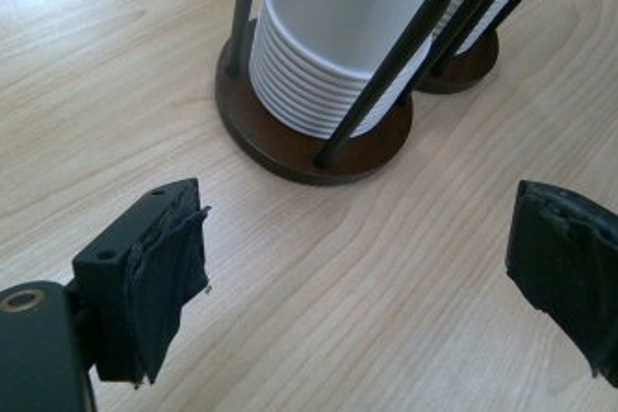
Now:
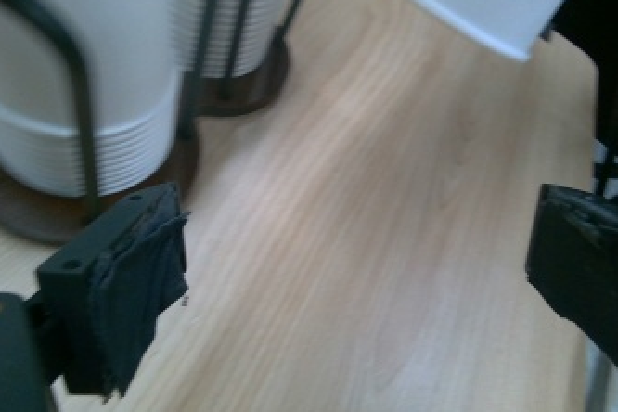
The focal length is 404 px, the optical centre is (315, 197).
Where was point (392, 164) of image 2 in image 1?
[585, 172]
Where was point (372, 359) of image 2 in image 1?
[546, 359]
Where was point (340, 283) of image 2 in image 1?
hidden
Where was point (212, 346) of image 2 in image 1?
[400, 299]
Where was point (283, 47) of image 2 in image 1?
[494, 36]
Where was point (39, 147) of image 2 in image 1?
[309, 82]
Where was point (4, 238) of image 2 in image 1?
[245, 159]
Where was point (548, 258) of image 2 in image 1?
on the gripper
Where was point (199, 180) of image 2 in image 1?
[402, 146]
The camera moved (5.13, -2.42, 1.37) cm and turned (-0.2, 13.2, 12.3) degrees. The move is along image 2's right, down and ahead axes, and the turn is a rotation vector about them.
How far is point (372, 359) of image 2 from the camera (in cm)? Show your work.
Match in image 1: (546, 359)
Lens distortion: small
Corrected for the turn = (546, 359) rotated by (0.2, -13.2, -12.3) degrees = (460, 303)
Shift in x = 460 - 372 = 88 px
Pixels from centre = 460 - 315 = 145 px
Depth = (focal length × move right - pixels from centre × move ahead) / shift = (404 × 5.13 - 145 × 1.37) / 88 = (2072.52 - 198.65) / 88 = 1873.87 / 88 = 21.3 cm
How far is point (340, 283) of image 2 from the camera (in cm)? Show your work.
Match in image 1: hidden, so can't triangulate
Depth ≈ 21.9 cm
